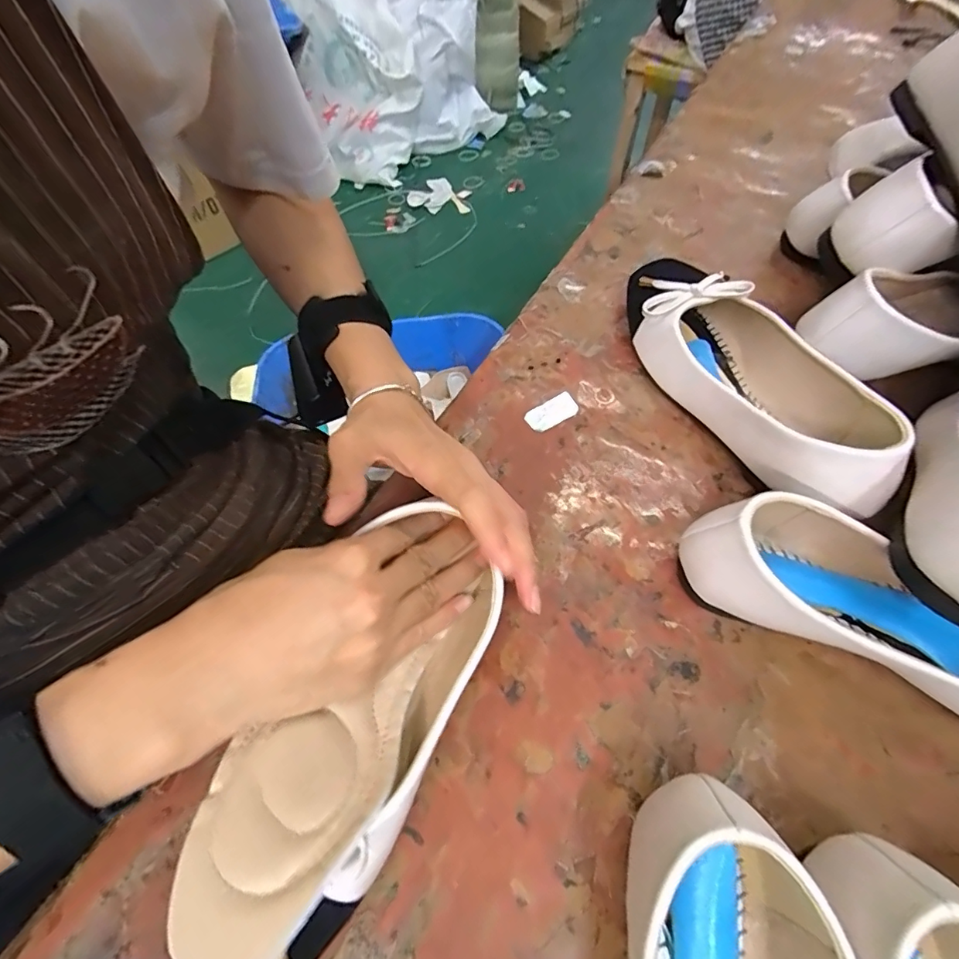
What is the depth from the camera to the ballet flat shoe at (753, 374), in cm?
32.7
